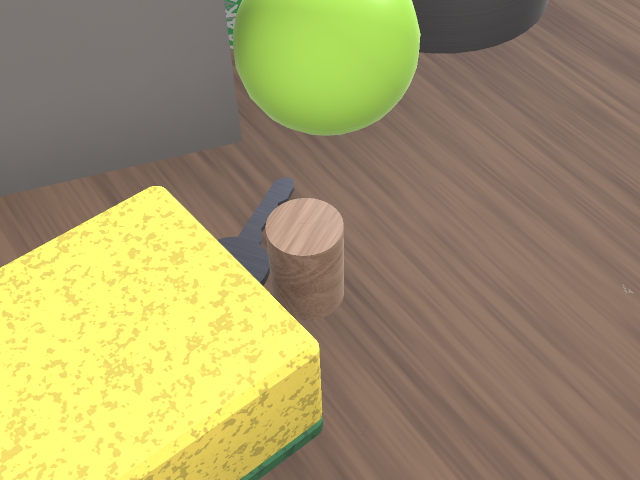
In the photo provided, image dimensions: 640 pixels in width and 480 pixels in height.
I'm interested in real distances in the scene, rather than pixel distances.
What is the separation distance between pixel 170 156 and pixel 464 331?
0.401ft

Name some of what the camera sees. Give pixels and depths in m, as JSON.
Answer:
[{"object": "cylinder", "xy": [306, 257], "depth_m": 0.231}]

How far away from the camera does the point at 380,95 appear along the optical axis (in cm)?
27.7

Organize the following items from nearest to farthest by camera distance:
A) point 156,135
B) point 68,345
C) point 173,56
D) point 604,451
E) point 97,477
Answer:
point 97,477, point 68,345, point 604,451, point 173,56, point 156,135

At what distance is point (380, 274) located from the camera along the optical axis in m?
0.264

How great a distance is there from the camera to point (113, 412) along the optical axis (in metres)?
0.188

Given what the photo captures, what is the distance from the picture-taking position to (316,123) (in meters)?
0.282

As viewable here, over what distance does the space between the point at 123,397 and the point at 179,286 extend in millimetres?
33

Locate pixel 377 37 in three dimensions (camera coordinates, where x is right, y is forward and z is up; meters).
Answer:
(0.018, 0.267, 0.064)

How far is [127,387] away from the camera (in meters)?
0.192

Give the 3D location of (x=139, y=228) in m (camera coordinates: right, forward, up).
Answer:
(-0.048, 0.225, 0.003)

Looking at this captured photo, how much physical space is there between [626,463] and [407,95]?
15.8 centimetres

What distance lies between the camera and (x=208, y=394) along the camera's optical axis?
0.191 meters

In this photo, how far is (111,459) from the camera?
0.593ft

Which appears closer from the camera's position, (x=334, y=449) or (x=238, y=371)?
(x=238, y=371)

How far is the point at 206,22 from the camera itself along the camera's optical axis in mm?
266

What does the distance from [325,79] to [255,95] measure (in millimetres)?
29
